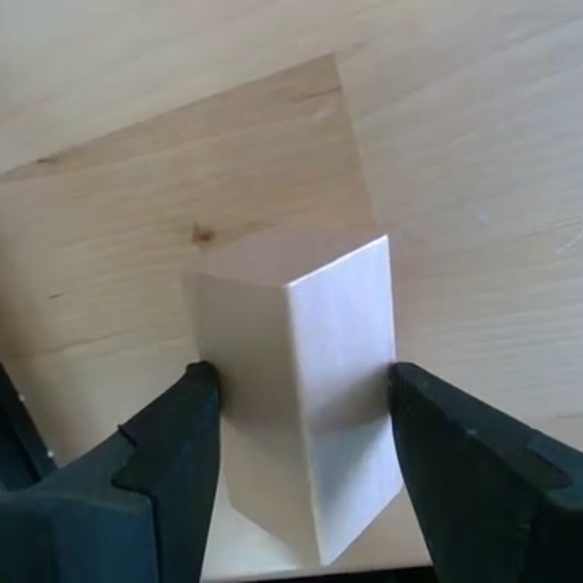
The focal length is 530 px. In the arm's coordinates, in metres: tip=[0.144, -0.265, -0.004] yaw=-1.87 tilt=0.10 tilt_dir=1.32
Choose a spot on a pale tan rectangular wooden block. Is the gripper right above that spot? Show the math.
Pale tan rectangular wooden block: at (289, 290)
Where the gripper would land: (297, 389)
Error right in the image ≈ -0.002 m
Error up in the image ≈ 0.027 m
Image right, in the arm's axes = (cos(yaw), sin(yaw)) = (cos(-1.87), sin(-1.87)) = (-0.295, -0.956)
Image up, in the arm's axes = (-sin(yaw), cos(yaw)) = (0.956, -0.295)
Move = error right × image right + error up × image up = -0.002 × (-0.295, -0.956) + 0.027 × (0.956, -0.295) = (0.026, -0.006) m
Target = tip + move = (0.144, -0.265) + (0.026, -0.006) = (0.170, -0.271) m
Distance to move = √(0.026² + (-0.006)²) = 0.027 m
Lined up (within 0.02 m)? 0.027 ≥ 0.02, so no
